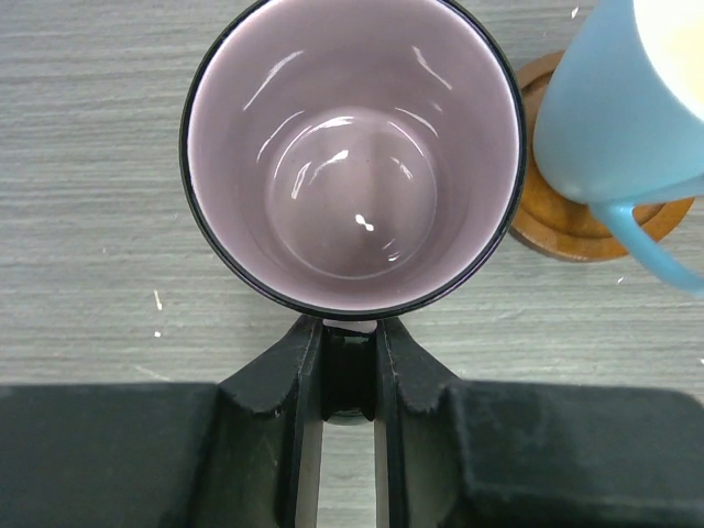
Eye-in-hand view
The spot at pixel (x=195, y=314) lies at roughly 8.7 inches from the camera.
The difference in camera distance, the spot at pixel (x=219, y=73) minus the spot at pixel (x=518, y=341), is -4.0 inches.
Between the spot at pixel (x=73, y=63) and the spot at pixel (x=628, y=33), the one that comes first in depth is the spot at pixel (x=628, y=33).
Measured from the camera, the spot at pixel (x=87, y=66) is 9.5 inches away.
